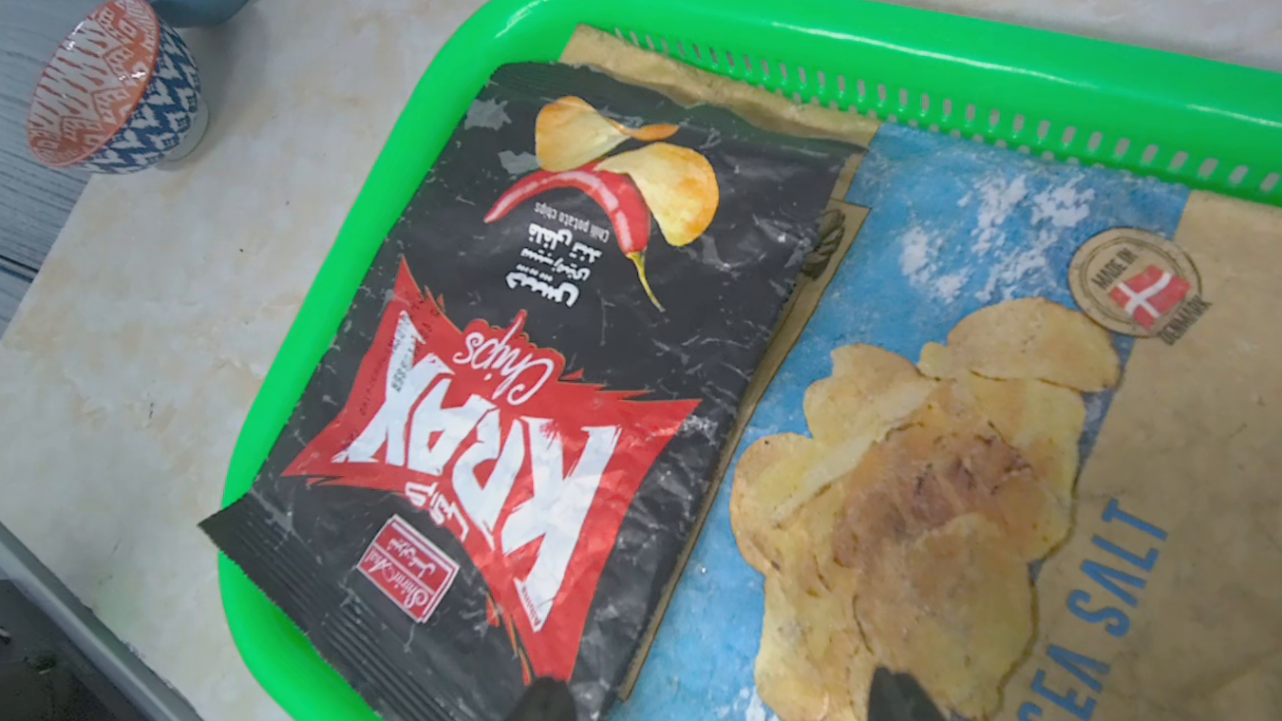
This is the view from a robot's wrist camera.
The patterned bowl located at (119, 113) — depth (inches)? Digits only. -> 16.5
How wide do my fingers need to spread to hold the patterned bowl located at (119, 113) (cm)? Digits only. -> 11.9
